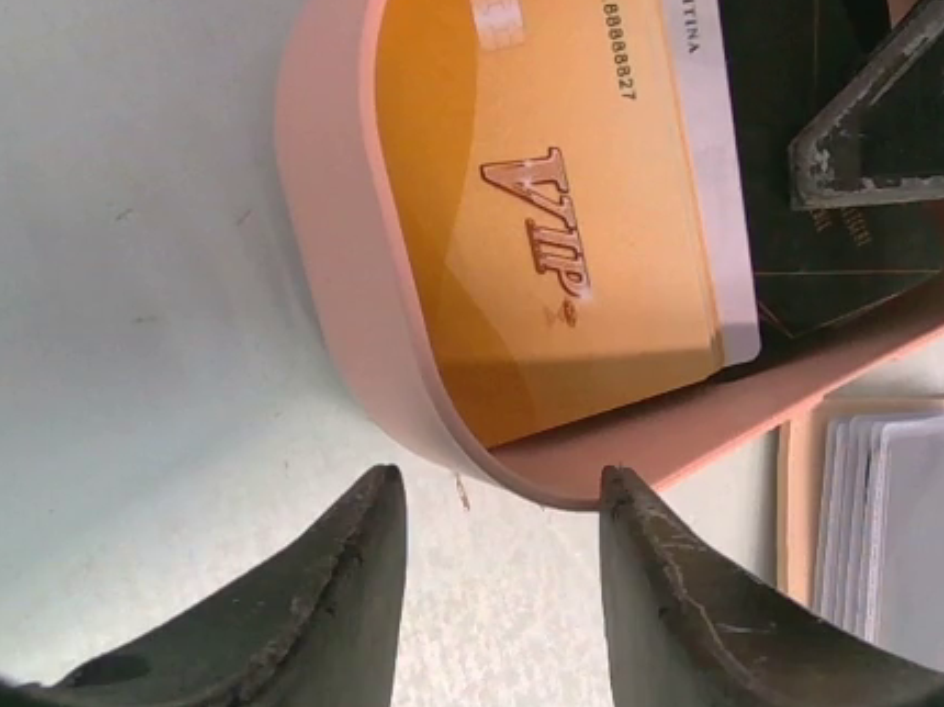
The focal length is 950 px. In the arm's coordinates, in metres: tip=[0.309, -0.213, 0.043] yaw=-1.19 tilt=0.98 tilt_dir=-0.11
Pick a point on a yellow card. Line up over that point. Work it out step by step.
Yellow card: at (527, 106)
Where the gripper would land: (500, 484)
Offset right in the picture: about 0.018 m
Offset up in the picture: about 0.065 m
Picture right, in the arm's axes = (cos(yaw), sin(yaw)) = (cos(-1.19), sin(-1.19)) = (0.372, -0.928)
Picture up, in the arm's axes = (-sin(yaw), cos(yaw)) = (0.928, 0.372)
Move = offset right * picture right + offset up * picture up = 0.018 * (0.372, -0.928) + 0.065 * (0.928, 0.372) = (0.067, 0.007) m
New position = tip + move = (0.309, -0.213) + (0.067, 0.007) = (0.376, -0.206) m
Length of the move = sqrt(0.067^2 + 0.007^2) = 0.067 m
Lined up already (within 0.02 m)? 0.067 >= 0.02, so no
